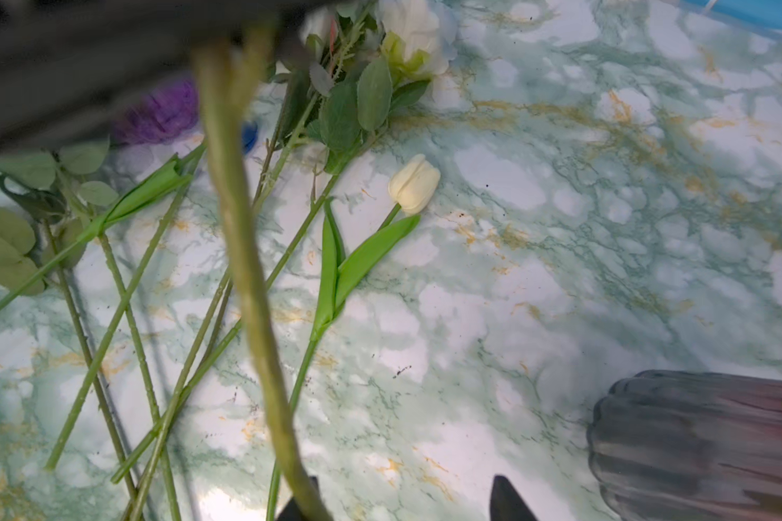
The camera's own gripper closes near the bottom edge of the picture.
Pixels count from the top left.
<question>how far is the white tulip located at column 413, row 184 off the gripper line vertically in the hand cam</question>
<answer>up 0.035 metres</answer>
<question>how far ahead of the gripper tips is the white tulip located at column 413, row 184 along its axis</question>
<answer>0.232 metres</answer>
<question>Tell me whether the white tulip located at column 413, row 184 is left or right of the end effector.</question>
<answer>right</answer>
